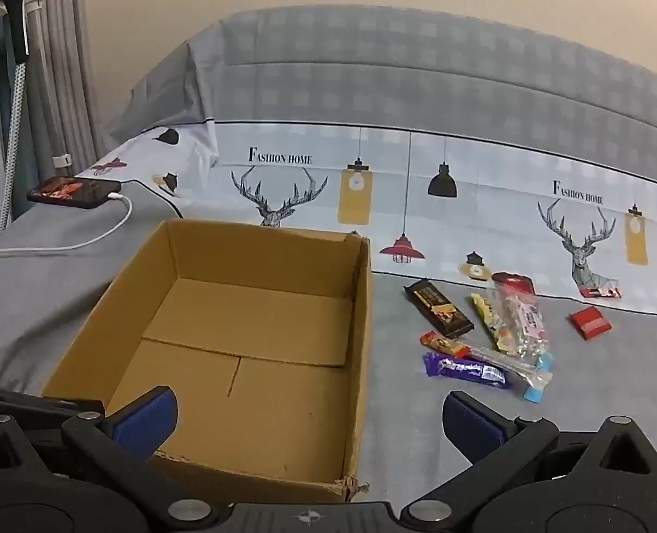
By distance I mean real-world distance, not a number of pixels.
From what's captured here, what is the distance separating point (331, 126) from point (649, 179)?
2.354 feet

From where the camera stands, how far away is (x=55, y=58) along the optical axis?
2.601 feet

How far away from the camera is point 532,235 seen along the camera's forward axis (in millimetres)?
731

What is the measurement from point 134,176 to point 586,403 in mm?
749

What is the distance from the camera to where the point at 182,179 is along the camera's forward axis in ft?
2.276

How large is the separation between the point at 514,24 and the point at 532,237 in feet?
1.605

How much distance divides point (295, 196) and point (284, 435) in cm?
51.6

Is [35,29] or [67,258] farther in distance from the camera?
[35,29]

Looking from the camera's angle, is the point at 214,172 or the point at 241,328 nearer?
the point at 241,328

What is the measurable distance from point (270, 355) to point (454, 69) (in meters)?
0.629

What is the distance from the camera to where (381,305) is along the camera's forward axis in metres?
0.616

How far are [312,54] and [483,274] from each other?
531 mm

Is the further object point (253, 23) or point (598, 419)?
point (253, 23)

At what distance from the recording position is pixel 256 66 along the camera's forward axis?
29.81 inches

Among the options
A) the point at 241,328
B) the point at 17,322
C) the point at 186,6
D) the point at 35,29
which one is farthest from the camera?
the point at 186,6

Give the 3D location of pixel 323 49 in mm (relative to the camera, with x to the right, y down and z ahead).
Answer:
(-7, -430, 731)

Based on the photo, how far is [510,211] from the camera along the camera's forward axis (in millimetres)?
739

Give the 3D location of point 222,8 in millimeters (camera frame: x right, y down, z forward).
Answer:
(-250, -642, 840)

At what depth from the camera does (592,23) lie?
68.1 cm

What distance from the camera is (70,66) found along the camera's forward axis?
0.861 metres

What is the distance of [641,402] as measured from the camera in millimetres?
447

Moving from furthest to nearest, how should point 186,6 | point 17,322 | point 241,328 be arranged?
point 186,6
point 241,328
point 17,322

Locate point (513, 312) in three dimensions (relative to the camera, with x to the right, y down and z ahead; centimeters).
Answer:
(28.5, 6.7, 58.4)
